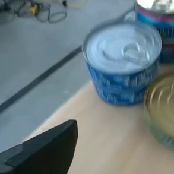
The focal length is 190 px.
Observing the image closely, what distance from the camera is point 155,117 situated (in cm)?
18.0

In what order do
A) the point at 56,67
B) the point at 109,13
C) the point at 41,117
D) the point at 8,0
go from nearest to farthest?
the point at 41,117, the point at 56,67, the point at 109,13, the point at 8,0

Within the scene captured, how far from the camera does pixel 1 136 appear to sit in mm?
1438

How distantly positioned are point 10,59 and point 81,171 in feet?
6.231

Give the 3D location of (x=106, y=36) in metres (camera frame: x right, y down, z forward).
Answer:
(0.023, -0.057, 0.221)

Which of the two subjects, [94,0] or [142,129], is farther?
[94,0]

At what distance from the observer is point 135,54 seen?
0.644 feet

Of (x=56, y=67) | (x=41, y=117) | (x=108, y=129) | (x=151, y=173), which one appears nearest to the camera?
(x=151, y=173)

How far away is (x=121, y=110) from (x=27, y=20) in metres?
2.310

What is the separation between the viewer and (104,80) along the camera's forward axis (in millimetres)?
203

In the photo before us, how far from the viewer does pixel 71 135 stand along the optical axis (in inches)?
3.97

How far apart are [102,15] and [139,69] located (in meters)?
2.094

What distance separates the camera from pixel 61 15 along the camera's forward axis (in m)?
2.257

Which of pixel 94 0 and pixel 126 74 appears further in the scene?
pixel 94 0

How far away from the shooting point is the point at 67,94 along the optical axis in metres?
1.533

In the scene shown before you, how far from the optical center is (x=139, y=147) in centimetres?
19.5

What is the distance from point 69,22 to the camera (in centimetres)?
214.2

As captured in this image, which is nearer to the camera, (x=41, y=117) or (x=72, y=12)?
(x=41, y=117)

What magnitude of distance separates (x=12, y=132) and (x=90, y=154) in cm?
134.6

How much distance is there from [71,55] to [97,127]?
1624 mm

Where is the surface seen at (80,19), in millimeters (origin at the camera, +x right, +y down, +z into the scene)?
(-57, -724, 2147)

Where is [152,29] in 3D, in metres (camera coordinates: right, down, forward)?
(0.073, -0.065, 0.209)

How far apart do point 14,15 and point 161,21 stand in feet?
8.145
